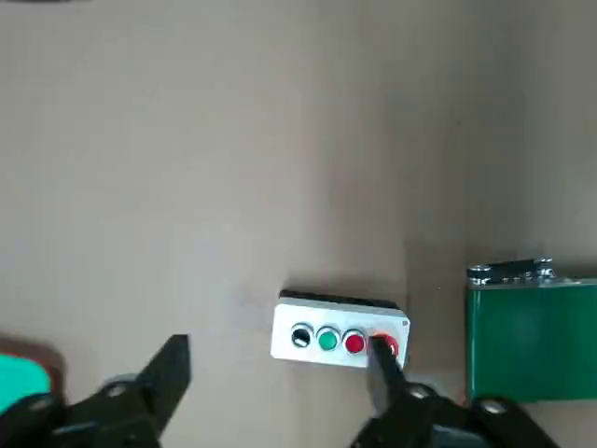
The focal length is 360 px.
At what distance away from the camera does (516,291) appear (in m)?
0.452

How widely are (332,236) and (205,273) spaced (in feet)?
0.617

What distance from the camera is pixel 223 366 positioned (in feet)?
1.738

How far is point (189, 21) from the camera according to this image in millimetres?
482

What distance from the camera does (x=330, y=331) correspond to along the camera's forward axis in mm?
445

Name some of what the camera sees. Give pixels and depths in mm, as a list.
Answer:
- control box (341, 336): 453 mm

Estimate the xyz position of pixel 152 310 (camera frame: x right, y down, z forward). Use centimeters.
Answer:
(-21.4, 11.8, 52.2)

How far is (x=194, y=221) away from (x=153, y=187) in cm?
7.4

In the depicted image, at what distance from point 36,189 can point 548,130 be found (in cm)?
71.7

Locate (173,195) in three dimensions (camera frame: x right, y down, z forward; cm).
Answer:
(-17.6, -4.7, 50.5)

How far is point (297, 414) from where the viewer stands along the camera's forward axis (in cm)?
53.7

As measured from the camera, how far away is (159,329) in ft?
1.721

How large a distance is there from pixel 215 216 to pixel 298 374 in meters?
0.261

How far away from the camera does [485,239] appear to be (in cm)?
51.0

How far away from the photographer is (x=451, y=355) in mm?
526

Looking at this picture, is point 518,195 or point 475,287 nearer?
point 475,287

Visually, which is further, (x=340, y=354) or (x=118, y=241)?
(x=118, y=241)

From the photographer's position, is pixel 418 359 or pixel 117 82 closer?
pixel 117 82
